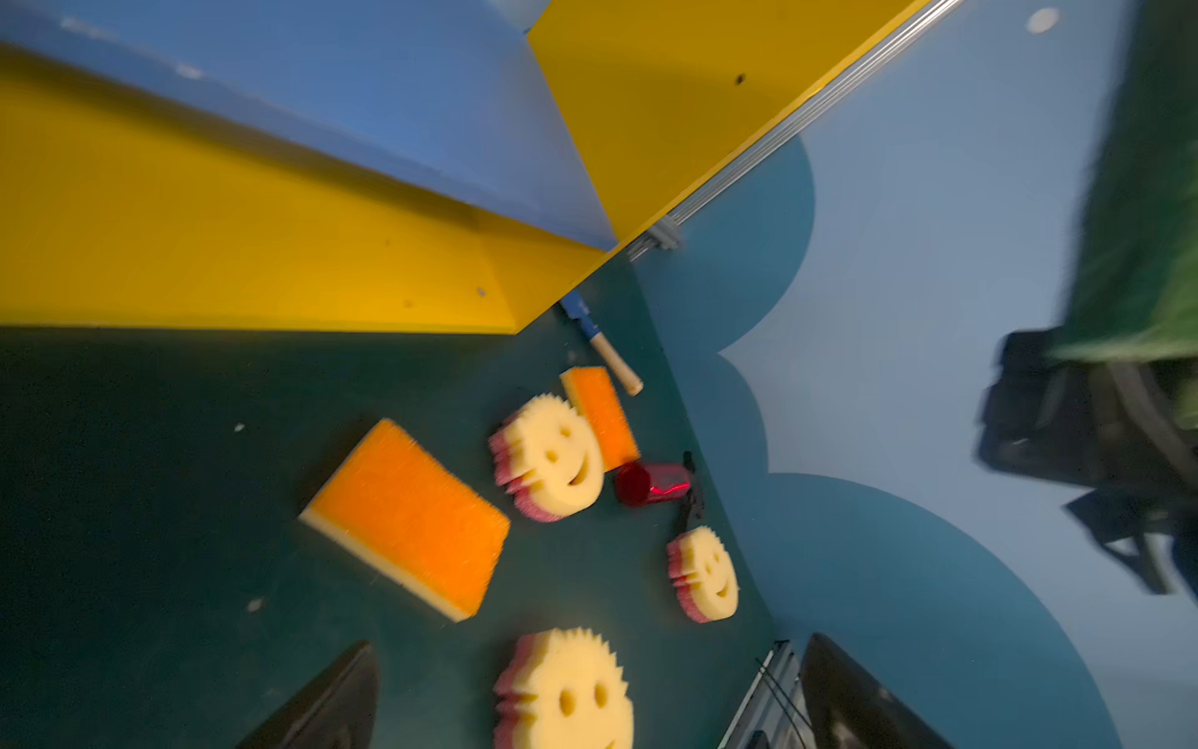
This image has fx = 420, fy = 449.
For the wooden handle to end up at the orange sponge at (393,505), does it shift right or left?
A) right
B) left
B
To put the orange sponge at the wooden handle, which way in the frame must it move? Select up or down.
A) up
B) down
A
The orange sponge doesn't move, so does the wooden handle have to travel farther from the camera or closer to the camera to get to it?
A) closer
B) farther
A
